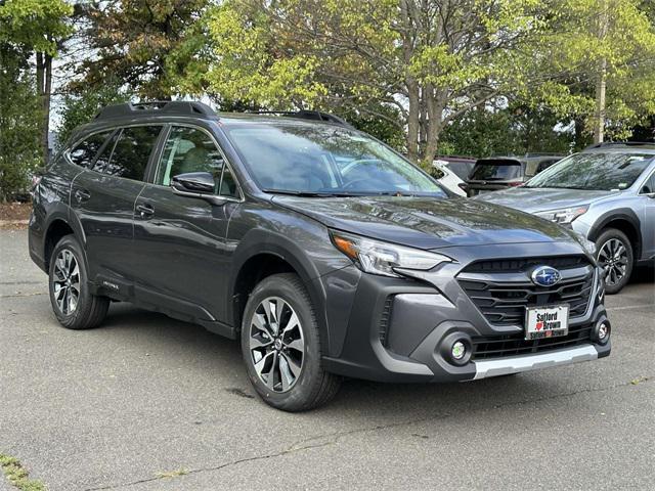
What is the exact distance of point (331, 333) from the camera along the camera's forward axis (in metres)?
4.09

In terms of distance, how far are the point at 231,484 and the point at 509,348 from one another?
1651 mm

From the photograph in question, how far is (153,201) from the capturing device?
5.45 m

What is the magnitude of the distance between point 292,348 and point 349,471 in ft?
3.02

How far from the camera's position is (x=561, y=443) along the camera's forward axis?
407 centimetres

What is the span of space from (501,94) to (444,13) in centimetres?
222

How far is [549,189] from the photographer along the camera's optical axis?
9398mm

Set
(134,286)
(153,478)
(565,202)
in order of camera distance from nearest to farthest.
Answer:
(153,478) → (134,286) → (565,202)

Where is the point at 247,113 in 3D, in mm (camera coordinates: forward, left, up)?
(6168, 645, 1064)

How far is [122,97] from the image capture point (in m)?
18.6

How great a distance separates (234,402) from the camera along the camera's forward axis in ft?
15.2

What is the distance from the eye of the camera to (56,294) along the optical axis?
21.6ft

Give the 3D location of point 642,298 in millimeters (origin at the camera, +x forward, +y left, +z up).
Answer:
(8641, -3538, -593)

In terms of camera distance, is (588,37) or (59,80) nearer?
(588,37)

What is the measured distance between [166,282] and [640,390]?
3263 millimetres

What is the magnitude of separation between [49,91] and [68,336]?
1505cm

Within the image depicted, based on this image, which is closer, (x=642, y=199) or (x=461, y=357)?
(x=461, y=357)

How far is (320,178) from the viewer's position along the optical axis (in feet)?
16.9

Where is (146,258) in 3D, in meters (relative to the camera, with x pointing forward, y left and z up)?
(5.47, 1.29, -0.09)

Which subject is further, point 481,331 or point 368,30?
point 368,30

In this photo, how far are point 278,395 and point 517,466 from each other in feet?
4.61

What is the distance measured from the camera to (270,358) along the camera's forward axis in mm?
4504

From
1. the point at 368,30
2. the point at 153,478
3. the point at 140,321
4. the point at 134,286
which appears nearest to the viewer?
the point at 153,478
